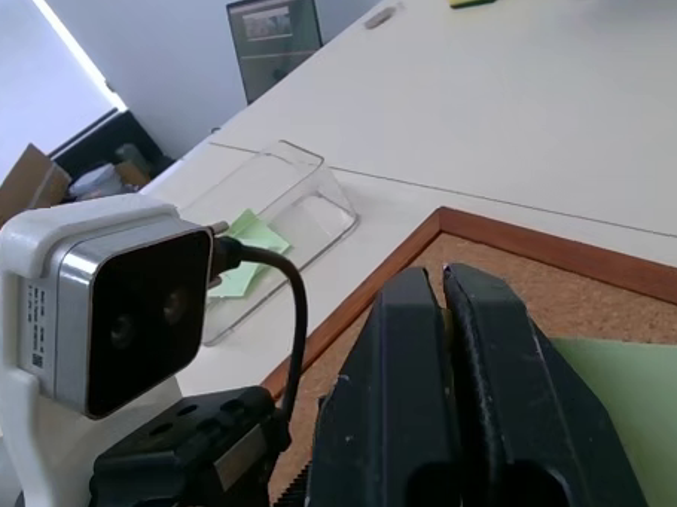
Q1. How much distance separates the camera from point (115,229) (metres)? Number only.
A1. 0.147

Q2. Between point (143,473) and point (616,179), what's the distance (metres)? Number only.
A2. 0.284

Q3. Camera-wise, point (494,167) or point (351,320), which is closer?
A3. point (351,320)

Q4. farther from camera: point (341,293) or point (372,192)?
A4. point (372,192)

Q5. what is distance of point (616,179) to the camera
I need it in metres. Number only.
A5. 0.316

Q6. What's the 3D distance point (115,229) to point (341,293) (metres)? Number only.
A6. 0.237

